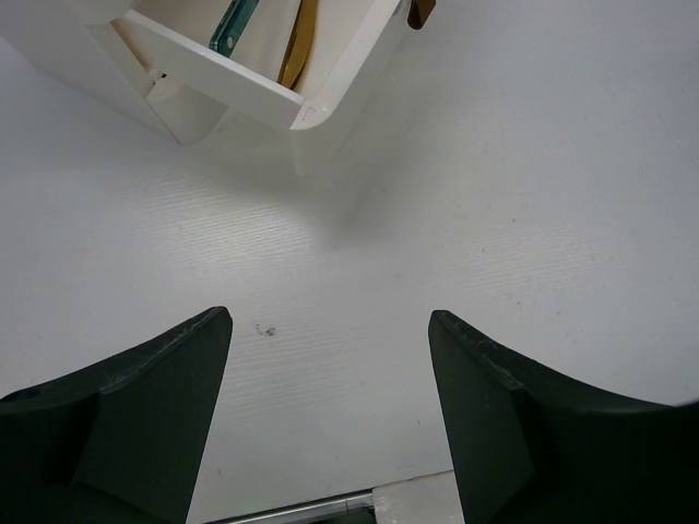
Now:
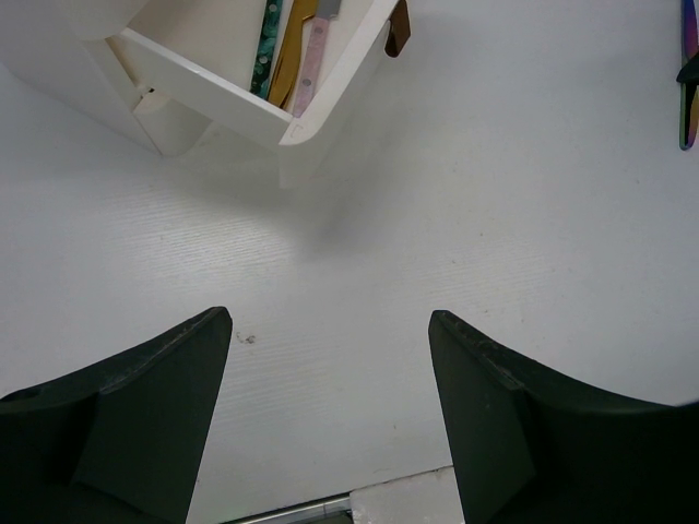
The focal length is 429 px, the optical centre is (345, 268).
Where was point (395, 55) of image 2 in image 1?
[419, 26]
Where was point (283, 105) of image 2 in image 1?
[294, 86]
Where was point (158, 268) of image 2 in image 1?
[177, 258]
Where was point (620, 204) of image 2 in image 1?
[672, 185]
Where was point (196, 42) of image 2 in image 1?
[207, 22]
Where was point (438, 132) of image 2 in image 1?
[467, 111]
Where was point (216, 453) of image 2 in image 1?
[237, 446]
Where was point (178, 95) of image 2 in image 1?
[188, 80]
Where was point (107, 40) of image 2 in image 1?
[113, 24]
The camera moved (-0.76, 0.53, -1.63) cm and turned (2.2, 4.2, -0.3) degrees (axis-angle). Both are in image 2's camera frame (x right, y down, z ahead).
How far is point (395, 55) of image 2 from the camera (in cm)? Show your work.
Match in image 1: (419, 26)
Lens distortion: small
Without the rotation = (419, 26) rotated by (-2.2, -4.2, 0.3) degrees = (387, 50)
Parallax in x = 387 − 395 = -8 px, too small to triangulate
Estimated depth ≈ 31.0 cm
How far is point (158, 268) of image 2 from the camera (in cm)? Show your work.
Match in image 1: (177, 258)
Lens distortion: small
Without the rotation = (177, 258) rotated by (-2.2, -4.2, 0.3) degrees = (140, 273)
Parallax in x = 140 − 158 = -18 px
Pixels from centre = 140 − 345 = -205 px
Depth = (focal length × move right − pixels from centre × move ahead) ÷ parallax = (429 × (-0.76) − (-205) × (-1.63)) ÷ (-18) = (-326.04 − 334.15) ÷ (-18) = -660.19 ÷ (-18) = 36.7 cm
